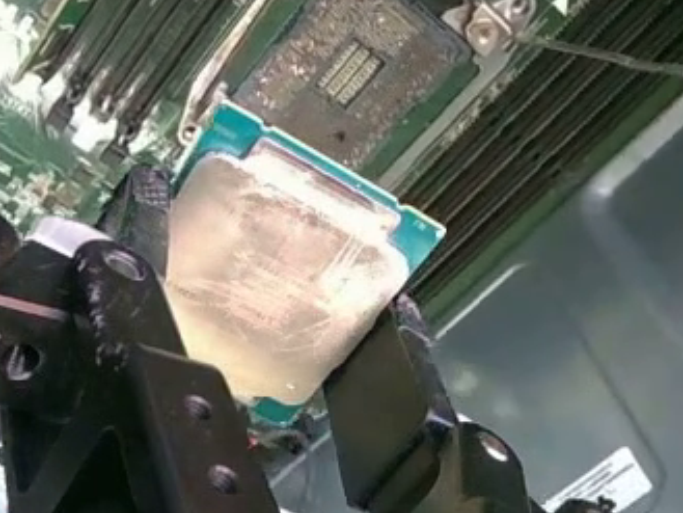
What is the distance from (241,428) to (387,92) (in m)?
0.203

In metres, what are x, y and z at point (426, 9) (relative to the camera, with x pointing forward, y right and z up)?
(0.262, 0.025, 0.074)

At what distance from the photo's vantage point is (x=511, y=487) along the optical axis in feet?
0.375

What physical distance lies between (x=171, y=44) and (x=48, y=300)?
16.9 cm

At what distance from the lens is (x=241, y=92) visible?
0.266m

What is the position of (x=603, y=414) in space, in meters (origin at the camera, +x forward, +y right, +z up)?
(0.240, 0.072, -0.044)

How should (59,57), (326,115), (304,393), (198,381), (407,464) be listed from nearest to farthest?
(198,381) → (407,464) → (304,393) → (59,57) → (326,115)

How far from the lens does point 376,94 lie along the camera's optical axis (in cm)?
27.4

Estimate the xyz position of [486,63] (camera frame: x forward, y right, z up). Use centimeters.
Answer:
(27.5, 4.4, 6.0)

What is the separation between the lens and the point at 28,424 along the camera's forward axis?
4.01 inches

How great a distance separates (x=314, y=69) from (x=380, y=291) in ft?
0.453

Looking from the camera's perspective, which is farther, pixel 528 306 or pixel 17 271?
pixel 528 306

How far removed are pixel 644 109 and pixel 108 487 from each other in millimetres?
249

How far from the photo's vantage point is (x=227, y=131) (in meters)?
0.133

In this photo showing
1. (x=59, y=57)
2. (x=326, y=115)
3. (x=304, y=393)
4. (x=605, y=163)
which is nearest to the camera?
(x=304, y=393)

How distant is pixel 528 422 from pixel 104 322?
7.50 inches

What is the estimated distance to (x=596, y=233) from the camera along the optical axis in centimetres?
28.8

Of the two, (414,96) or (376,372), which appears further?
(414,96)

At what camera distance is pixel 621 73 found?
0.282 m

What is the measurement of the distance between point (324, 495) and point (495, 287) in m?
0.102

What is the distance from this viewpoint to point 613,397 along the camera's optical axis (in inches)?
9.48

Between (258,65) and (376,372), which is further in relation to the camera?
(258,65)

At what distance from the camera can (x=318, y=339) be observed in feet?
0.490
